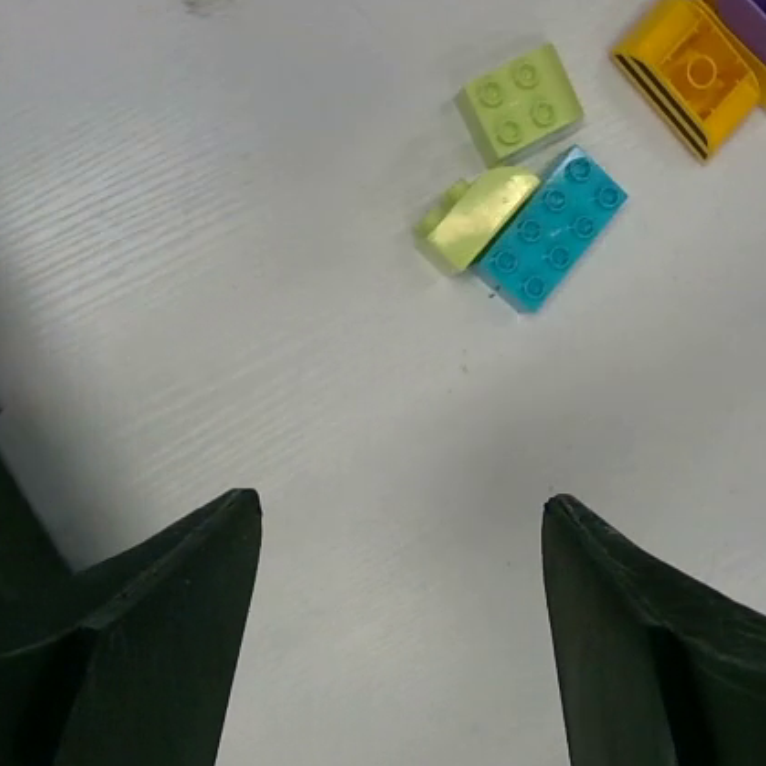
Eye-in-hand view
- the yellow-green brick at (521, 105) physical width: 4.5 cm.
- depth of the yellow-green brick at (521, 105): 28.2 cm.
